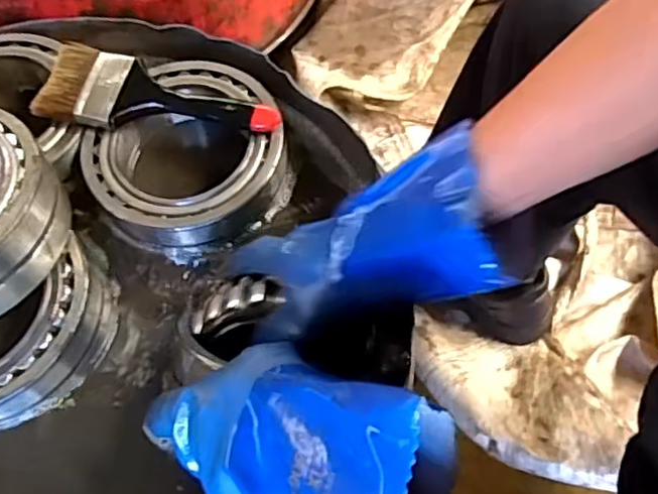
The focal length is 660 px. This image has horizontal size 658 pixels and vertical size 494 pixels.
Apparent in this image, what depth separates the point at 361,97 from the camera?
89.2 cm

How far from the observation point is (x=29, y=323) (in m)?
0.463

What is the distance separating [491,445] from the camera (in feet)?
2.343

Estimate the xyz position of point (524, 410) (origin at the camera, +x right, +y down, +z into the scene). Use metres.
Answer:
(0.225, 0.188, 0.751)

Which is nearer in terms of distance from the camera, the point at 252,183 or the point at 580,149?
the point at 580,149

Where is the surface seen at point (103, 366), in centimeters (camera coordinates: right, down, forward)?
(-17.1, 9.0, 49.8)

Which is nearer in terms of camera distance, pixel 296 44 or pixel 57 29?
pixel 57 29

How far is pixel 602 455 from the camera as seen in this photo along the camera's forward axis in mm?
695

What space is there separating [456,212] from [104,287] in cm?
30.6

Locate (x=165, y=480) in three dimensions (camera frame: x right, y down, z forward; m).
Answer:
(-0.116, 0.165, 0.465)

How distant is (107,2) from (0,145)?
0.258 meters

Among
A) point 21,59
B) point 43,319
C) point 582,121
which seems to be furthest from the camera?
point 21,59

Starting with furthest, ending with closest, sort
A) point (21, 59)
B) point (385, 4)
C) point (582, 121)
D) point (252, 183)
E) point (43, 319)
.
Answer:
point (385, 4) → point (21, 59) → point (252, 183) → point (43, 319) → point (582, 121)

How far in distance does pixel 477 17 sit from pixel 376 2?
1.128 feet

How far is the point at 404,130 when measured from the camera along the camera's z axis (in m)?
0.917

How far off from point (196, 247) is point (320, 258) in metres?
0.153

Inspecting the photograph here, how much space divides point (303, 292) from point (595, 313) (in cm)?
56.3

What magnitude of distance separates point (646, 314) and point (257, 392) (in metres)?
0.659

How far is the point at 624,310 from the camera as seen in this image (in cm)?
84.9

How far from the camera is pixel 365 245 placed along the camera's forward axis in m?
0.402

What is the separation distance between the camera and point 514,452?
2.332ft

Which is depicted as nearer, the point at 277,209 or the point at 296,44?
the point at 277,209

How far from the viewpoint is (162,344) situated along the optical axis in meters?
0.511
